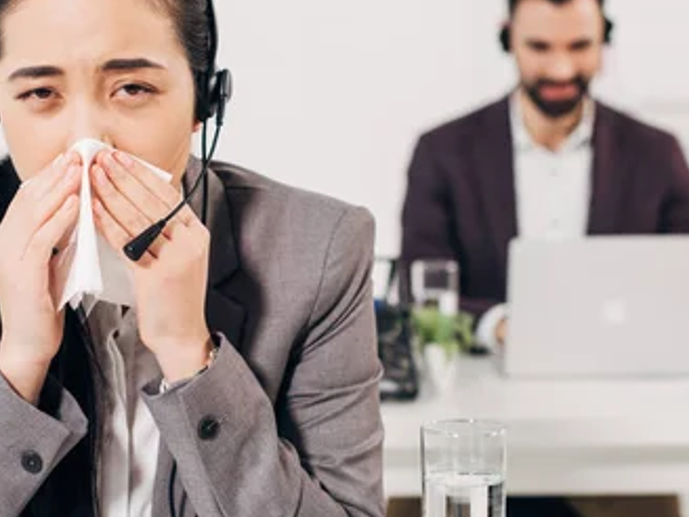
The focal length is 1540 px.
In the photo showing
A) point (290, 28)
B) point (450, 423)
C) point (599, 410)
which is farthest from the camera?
point (290, 28)

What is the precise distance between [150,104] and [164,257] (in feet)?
0.44

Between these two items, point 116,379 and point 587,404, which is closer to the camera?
point 116,379

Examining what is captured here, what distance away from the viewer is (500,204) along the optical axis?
354cm

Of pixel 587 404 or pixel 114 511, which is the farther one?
pixel 587 404

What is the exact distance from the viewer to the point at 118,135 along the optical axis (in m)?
1.32

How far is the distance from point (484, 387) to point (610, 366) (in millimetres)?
246

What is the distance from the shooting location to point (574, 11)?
11.5 ft

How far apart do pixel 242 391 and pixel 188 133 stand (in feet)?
0.80

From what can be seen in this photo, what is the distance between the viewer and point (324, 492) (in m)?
1.37

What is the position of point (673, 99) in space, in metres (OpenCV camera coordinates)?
(0.80, -0.39, 3.81)

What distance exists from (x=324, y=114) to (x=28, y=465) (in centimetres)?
271

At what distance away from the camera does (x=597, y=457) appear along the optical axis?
246cm

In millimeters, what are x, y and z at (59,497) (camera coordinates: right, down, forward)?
(-257, 216, 1385)

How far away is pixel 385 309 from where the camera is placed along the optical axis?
2.45 m

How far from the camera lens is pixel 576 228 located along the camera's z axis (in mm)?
3590

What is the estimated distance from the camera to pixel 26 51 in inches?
51.8

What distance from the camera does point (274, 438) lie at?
1311 mm

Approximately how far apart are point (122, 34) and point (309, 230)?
0.28m

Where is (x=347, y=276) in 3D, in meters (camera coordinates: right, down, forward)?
(0.00, 0.02, 1.46)

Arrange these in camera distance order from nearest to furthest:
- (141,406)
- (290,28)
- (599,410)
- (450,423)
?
(450,423) < (141,406) < (599,410) < (290,28)

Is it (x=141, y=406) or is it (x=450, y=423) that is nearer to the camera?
(x=450, y=423)

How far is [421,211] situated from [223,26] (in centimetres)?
78
